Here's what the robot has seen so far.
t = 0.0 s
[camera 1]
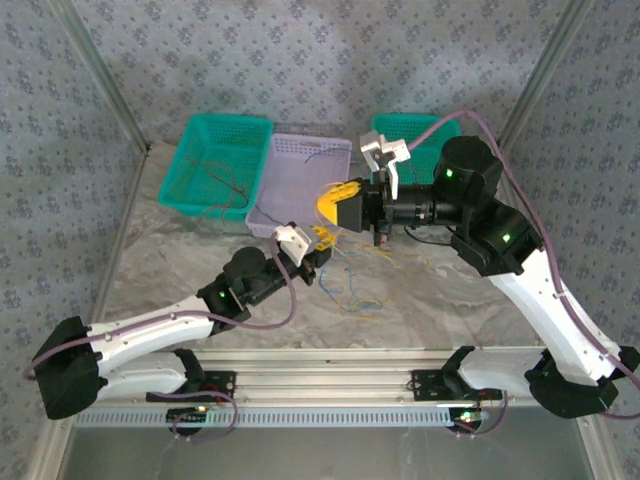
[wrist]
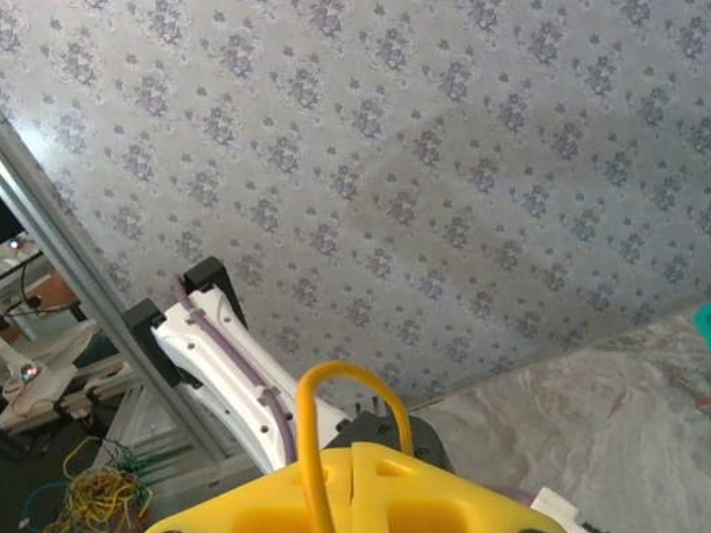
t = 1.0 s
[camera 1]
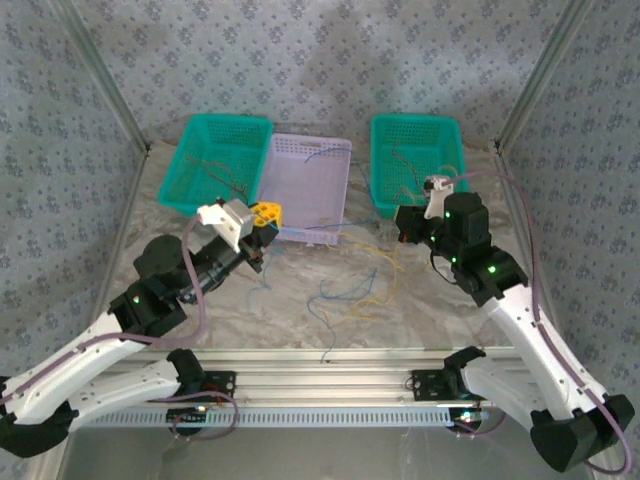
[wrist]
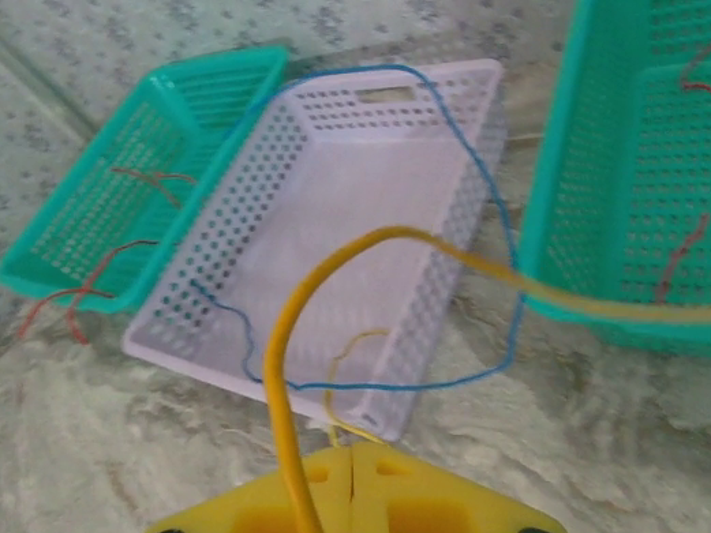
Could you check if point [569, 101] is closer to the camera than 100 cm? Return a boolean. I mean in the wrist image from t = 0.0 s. True
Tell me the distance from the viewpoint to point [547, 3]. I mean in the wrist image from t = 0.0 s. 62.8 cm.
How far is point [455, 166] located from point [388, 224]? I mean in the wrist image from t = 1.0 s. 8.6 cm.
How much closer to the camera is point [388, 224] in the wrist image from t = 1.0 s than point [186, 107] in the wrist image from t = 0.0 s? 13.9 cm.
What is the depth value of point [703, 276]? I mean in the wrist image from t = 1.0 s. 36.5 cm.
